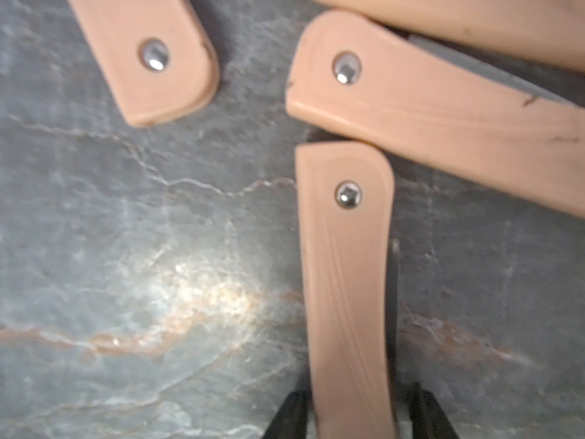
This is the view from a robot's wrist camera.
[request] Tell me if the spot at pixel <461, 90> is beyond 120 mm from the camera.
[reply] no
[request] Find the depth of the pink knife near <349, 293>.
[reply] about 7.7 cm
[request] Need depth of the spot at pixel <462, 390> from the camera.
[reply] about 8.5 cm
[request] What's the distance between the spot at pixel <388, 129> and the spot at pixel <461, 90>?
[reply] about 1.6 cm
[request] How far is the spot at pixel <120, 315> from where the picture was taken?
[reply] about 9.6 cm
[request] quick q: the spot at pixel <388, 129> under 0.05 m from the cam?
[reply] no
